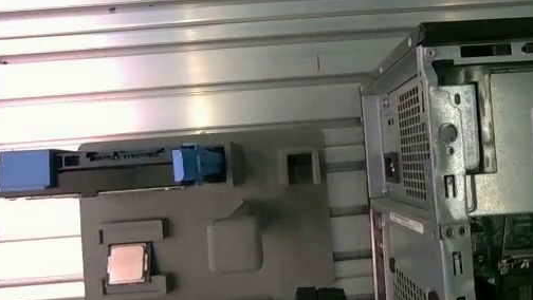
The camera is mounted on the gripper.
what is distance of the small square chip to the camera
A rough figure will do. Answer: 354 mm
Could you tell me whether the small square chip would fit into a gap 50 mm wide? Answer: yes
